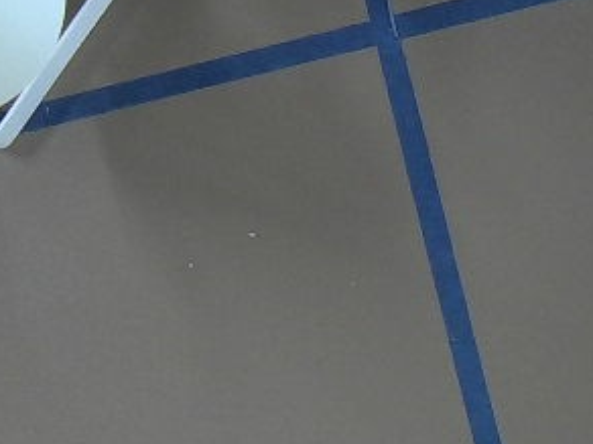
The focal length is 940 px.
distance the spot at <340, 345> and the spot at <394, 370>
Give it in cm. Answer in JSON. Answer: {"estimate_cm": 2}
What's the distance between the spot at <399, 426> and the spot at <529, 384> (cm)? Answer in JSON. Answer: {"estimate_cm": 5}
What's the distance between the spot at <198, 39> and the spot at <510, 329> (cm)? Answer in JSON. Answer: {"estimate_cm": 16}
